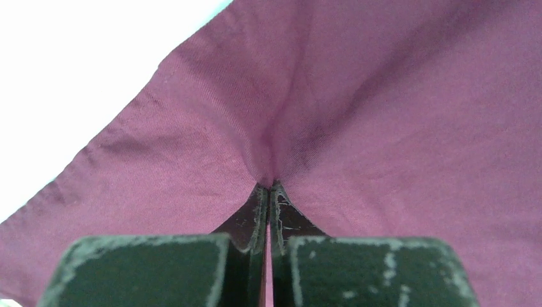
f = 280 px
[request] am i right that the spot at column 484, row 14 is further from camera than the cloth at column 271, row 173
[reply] No
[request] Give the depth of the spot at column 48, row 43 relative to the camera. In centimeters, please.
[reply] It's roughly 14.0 centimeters from the lens.
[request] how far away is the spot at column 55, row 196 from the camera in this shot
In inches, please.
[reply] Depth: 7.7 inches.
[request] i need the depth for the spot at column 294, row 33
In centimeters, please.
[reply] About 13.3 centimeters from the camera.
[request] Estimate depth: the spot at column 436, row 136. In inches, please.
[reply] I'd say 6.0 inches.
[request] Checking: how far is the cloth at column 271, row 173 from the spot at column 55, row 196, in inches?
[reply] It comes to 6.3 inches.
